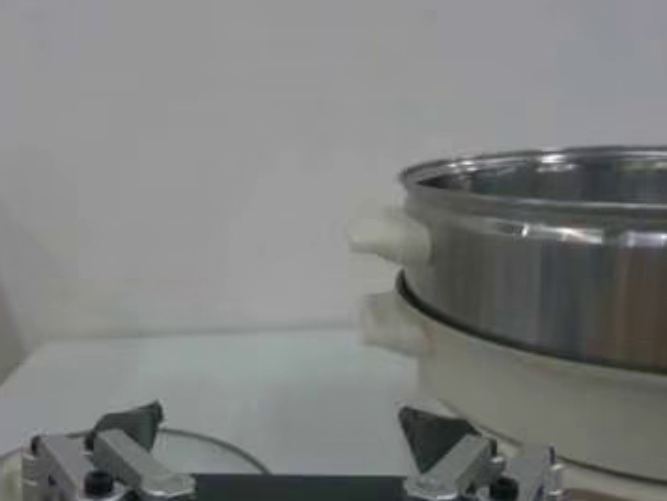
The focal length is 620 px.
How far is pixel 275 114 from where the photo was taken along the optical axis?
69.3 centimetres

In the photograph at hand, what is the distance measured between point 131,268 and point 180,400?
211 millimetres

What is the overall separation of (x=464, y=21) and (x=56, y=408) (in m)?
0.583

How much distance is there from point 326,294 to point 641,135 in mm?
391

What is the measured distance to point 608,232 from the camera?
274mm

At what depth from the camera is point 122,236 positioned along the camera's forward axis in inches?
28.01

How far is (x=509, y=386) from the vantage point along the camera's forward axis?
1.059 feet

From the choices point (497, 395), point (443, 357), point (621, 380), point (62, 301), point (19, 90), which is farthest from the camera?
point (62, 301)

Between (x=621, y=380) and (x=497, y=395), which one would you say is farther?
(x=497, y=395)

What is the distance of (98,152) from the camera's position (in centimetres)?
68.6

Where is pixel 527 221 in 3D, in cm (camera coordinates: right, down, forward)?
(8.7, -1.3, 29.3)

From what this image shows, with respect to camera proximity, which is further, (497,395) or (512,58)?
(512,58)

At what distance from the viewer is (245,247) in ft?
2.380

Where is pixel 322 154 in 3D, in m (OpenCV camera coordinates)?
(-0.015, -0.109, 0.707)

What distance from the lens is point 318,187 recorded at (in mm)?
715

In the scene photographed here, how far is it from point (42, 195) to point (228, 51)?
0.276 meters

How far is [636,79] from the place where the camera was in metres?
0.708

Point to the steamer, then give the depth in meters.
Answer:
[634, 305], 0.275 meters
